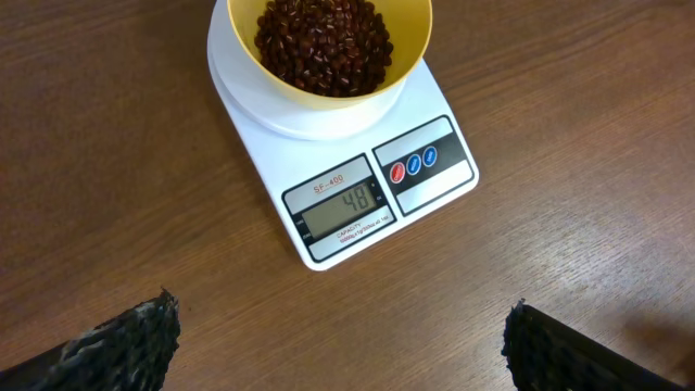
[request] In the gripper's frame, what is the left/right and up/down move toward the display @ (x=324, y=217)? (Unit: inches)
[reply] 0.6 inches left, 2.0 inches down.
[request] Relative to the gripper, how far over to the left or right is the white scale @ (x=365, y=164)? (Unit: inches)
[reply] 0.5 inches right.
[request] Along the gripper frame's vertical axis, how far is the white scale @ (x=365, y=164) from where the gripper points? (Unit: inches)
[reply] 0.8 inches down.
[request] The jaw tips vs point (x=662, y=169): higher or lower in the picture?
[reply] Lower.
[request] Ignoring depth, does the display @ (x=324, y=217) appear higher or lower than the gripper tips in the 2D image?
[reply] Higher.
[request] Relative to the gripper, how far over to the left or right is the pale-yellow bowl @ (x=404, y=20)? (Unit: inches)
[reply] 1.5 inches right.
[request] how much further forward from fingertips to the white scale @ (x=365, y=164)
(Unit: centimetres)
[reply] 17.0 centimetres.
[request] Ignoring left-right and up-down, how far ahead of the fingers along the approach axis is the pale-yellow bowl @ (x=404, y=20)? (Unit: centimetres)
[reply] 19.1 centimetres.
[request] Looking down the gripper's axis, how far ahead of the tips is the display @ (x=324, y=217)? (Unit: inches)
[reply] 5.8 inches.
